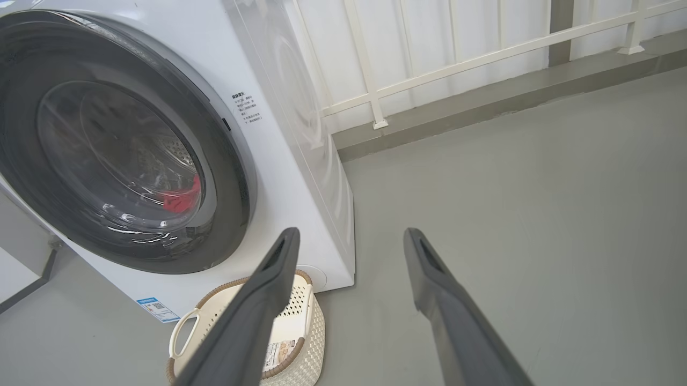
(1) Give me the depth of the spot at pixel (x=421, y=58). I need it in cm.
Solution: 122 centimeters.
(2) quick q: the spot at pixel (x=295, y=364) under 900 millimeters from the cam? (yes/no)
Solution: Yes.
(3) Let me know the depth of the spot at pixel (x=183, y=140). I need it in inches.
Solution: 16 inches.
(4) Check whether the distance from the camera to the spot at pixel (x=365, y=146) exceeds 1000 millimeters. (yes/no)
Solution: Yes.
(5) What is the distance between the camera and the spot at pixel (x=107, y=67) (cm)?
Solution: 36 centimeters.
